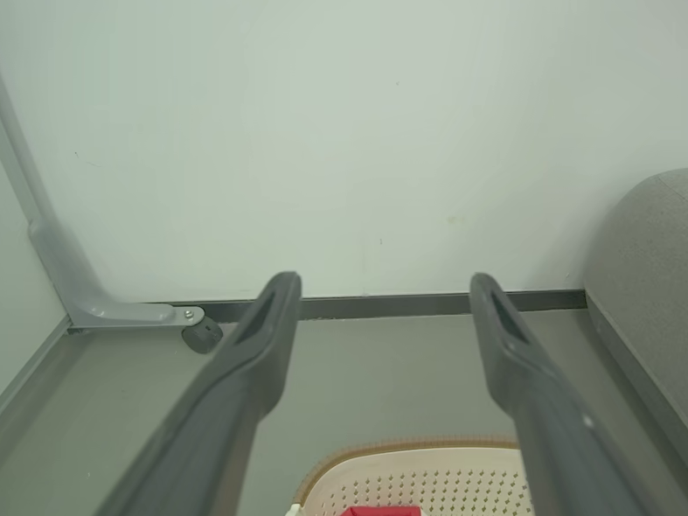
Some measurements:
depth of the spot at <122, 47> Approx. 56.9 centimeters.
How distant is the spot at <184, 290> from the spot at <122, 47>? Approx. 39.5 centimeters.
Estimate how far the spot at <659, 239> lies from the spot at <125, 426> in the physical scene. Approx. 80.7 centimeters.
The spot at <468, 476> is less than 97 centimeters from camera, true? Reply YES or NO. YES.
